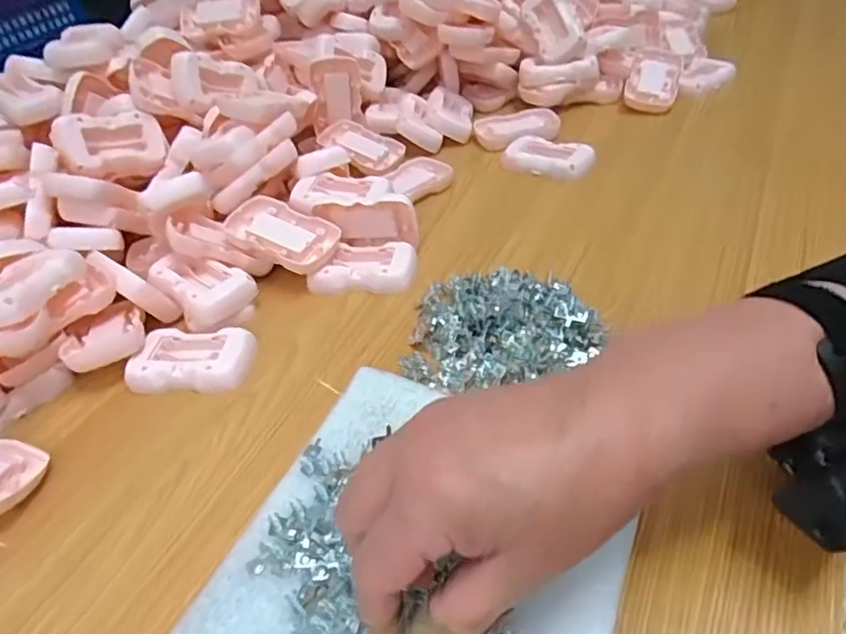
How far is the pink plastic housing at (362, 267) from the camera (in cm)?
49.9
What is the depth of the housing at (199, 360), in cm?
43.6
